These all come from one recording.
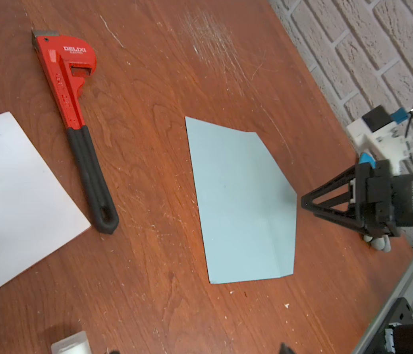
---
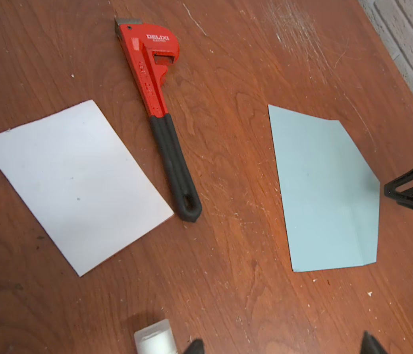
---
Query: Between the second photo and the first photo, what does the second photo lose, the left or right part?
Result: right
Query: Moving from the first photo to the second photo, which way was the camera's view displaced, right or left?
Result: left
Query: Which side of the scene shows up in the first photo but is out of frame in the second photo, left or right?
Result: right
